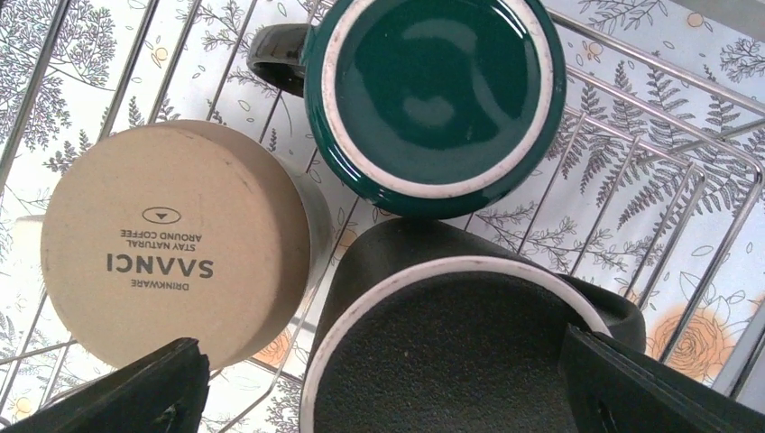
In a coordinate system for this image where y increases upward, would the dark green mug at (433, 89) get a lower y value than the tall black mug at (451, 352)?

no

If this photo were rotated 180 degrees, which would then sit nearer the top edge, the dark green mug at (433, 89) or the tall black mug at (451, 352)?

the tall black mug

